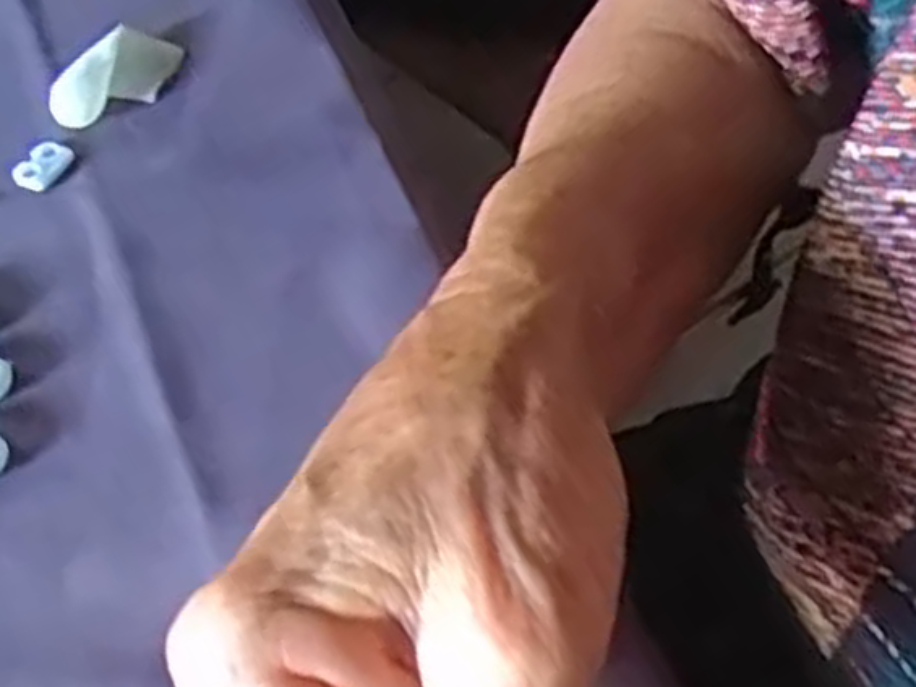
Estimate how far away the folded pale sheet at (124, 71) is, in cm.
37.0
